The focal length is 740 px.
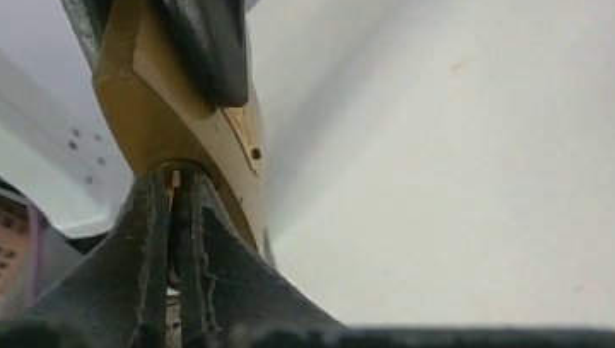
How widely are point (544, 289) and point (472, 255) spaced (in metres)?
0.051

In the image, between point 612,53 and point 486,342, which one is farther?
point 612,53

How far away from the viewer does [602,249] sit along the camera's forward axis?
0.410m

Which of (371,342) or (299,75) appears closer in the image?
(371,342)

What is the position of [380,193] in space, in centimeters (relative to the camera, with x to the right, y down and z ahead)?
(4.8, 1.3, 54.0)

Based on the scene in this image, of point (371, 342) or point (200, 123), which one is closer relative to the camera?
point (371, 342)

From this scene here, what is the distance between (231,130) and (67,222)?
366 millimetres

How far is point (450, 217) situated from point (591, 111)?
104 millimetres

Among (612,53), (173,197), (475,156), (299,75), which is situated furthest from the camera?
(299,75)

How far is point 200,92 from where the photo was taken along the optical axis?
153mm

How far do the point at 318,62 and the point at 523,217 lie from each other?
263mm

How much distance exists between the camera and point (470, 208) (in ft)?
1.571

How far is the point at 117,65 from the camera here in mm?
132

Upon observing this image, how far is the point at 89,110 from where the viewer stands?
33.77 inches

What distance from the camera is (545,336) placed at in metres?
0.037

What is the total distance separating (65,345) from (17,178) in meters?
0.454

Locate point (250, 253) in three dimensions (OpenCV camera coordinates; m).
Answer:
(-0.008, 0.011, 0.102)

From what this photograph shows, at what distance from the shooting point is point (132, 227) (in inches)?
4.27

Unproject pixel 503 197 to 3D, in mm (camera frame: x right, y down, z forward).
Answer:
(112, 12, 464)

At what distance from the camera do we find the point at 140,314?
0.258 feet

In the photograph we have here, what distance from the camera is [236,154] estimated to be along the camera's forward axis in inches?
6.44

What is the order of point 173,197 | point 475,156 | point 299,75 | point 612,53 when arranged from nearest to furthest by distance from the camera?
point 173,197
point 612,53
point 475,156
point 299,75

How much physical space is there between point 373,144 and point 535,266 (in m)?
0.167
